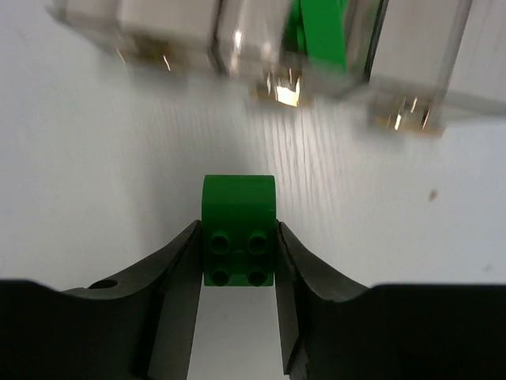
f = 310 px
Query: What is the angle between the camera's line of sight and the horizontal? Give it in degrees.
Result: 82 deg
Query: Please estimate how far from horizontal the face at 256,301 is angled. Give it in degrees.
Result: 0 deg
